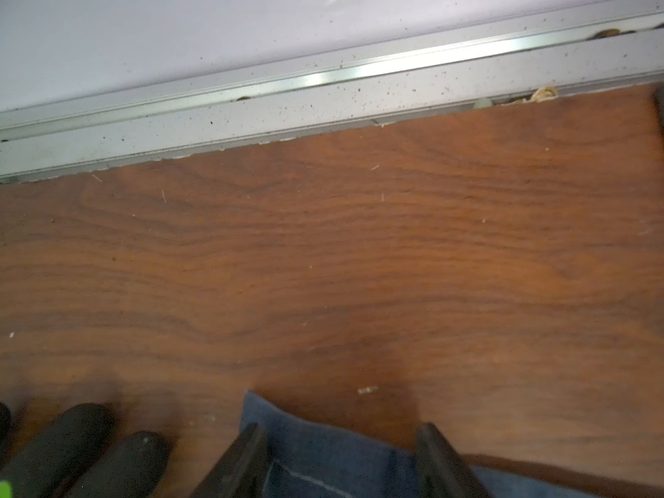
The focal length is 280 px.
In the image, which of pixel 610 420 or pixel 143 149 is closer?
pixel 610 420

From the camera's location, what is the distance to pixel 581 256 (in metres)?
0.101

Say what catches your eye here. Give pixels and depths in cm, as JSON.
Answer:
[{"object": "lime-green work glove", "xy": [58, 449], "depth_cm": 9.7}]

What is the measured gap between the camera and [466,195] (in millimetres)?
113

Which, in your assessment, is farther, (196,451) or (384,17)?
(384,17)

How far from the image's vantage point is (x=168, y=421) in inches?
4.25

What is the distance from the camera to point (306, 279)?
0.114m

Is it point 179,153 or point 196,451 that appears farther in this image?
point 179,153

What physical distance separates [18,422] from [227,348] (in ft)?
0.317

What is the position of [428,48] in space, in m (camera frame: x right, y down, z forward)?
(0.045, -0.086, 0.131)

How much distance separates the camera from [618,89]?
11.5 cm

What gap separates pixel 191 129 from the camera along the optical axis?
141mm

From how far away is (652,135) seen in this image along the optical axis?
108 millimetres

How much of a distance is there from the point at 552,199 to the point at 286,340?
4.56 inches

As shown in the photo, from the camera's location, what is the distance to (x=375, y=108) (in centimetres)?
13.0

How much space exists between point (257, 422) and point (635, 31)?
215 mm

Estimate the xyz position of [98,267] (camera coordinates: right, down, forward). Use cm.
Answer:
(-10.8, 0.8, 12.9)

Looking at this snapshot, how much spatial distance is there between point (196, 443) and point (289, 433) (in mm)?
39
